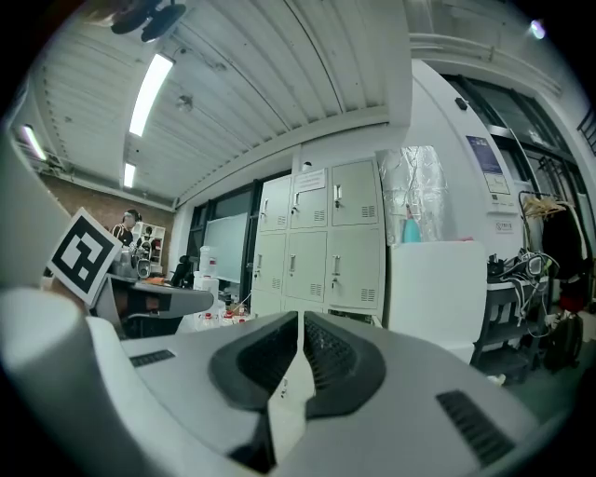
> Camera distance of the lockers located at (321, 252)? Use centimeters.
roughly 78 centimeters
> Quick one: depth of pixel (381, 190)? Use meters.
roughly 0.68 meters
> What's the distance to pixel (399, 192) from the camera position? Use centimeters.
roughly 69 centimeters
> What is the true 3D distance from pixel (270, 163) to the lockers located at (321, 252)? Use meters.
roughly 1.62 meters
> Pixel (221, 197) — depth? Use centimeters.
roughly 269 centimeters
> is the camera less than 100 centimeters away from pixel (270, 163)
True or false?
false
